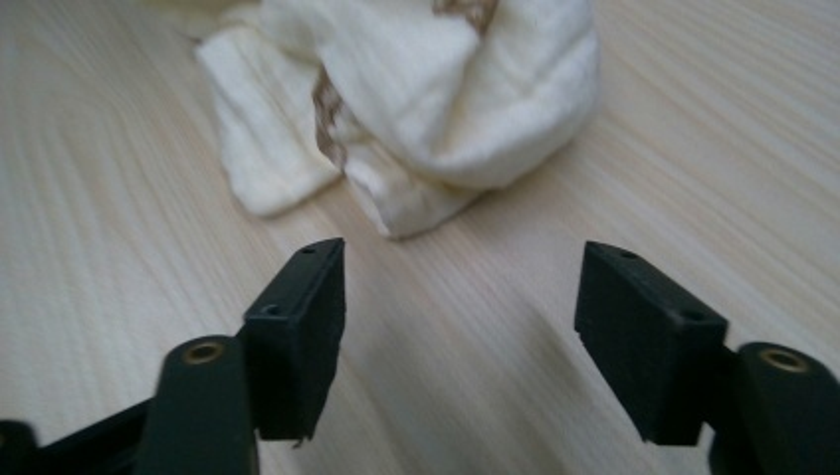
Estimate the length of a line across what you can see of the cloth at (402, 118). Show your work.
Physical size ≈ 12.4 cm
Edge pixels: (220, 118), (585, 118)
Size in pixels = 585 - 220 = 365 px
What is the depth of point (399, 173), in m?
0.126
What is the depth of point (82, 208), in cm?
13.8
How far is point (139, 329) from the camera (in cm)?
11.9
